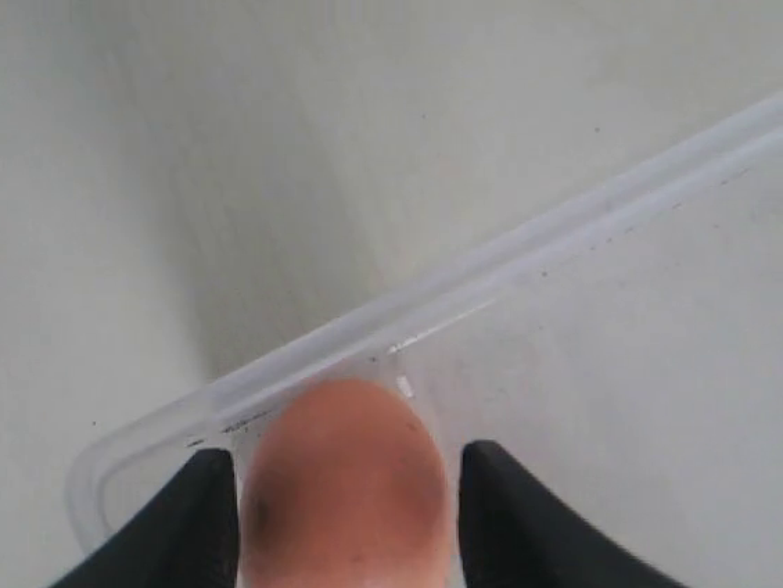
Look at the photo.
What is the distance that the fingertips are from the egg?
roughly 0.8 cm
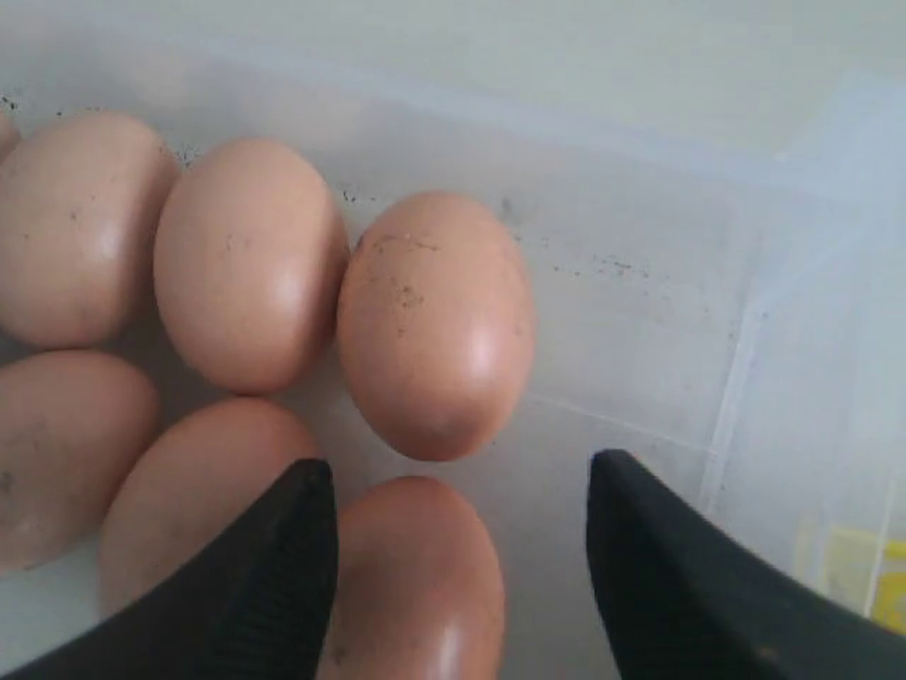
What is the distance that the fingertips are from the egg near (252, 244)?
roughly 6.5 cm
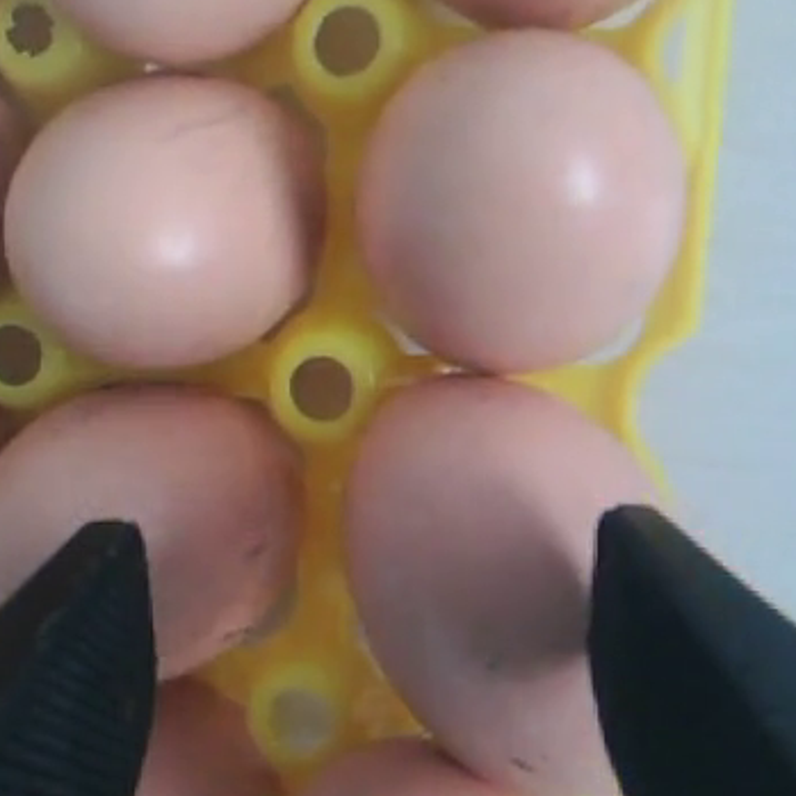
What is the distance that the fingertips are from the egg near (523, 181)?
roughly 5.1 cm
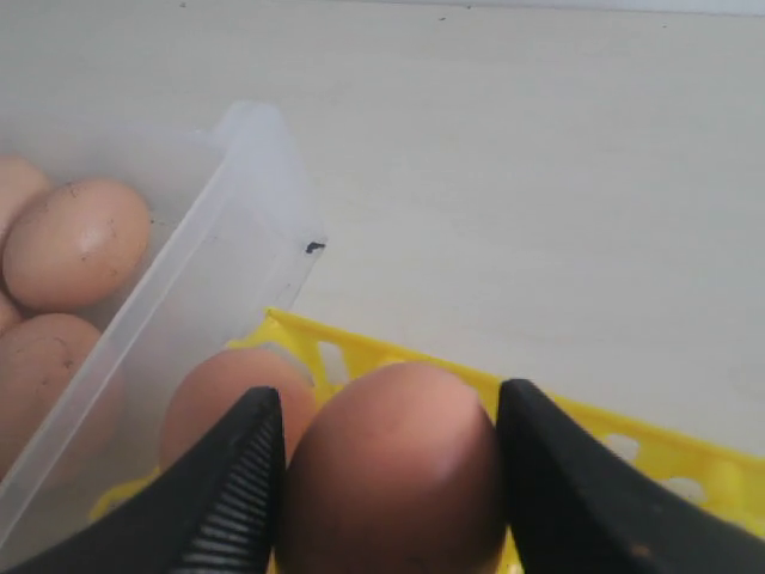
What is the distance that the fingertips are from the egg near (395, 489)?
roughly 2.8 cm
